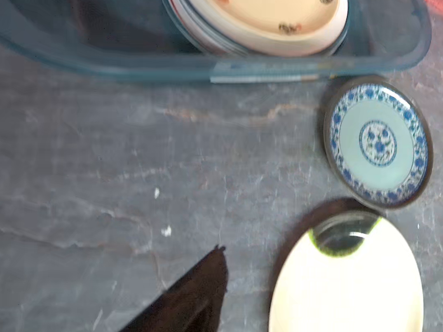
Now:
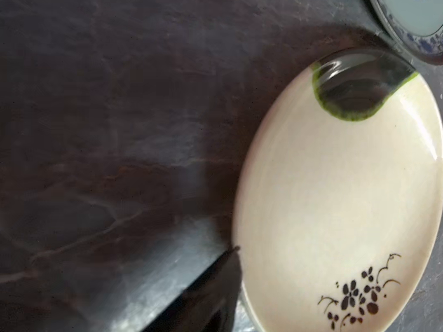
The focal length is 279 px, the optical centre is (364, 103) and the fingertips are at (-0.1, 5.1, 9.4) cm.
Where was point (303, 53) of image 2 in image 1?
[307, 221]
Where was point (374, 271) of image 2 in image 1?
out of view
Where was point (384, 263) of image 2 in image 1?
out of view
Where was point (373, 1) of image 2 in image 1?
[347, 180]
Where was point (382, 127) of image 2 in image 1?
[364, 257]
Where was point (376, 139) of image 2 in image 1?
[361, 265]
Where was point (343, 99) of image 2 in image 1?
[333, 243]
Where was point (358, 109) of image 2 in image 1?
[345, 248]
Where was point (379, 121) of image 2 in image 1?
[361, 254]
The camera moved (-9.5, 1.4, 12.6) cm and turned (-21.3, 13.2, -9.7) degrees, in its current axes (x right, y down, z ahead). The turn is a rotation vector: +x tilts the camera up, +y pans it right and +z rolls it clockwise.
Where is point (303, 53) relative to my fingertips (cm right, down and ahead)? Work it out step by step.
Match in image 1: (307, 221)
Lens distortion: small
Corrected for the turn = (307, 221) rotated by (21.3, -13.2, 9.7) degrees = (231, 99)
Shift in x = 231 - 303 = -72 px
Pixels from centre = 231 - 364 = -133 px
Depth = (focal length * move right - pixels from centre * move ahead) / shift = (279 * (-9.5) - (-133) * 12.6) / (-72) = (-2650.5 - (-1675.8)) / (-72) = -974.7 / (-72) = 13.5 cm
Right of the camera = (x - centre x) * depth / focal length = (303 - 364) * 13.5 / 279 = -3.0 cm
Down from the camera = (y - centre y) * depth / focal length = (53 - 103) * 13.5 / 279 = -2.4 cm
Offset = (right, down, depth) - fingertips = (-3.0, -2.4, 13.5) - (-0.1, 5.1, 9.4) = (-2.9, -7.5, 4.1) cm
Between the fingers? no
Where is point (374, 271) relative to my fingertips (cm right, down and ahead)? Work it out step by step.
Match in image 1: out of view, so can't triangulate
Estimated depth ≈ 16.9 cm
Right of the camera ≈ 0.6 cm
Down from the camera ≈ 9.5 cm
Offset = (right, down, depth) - fingertips = (0.6, 9.5, 16.9) - (-0.1, 5.1, 9.4) = (0.7, 4.4, 7.5) cm
Between the fingers? no
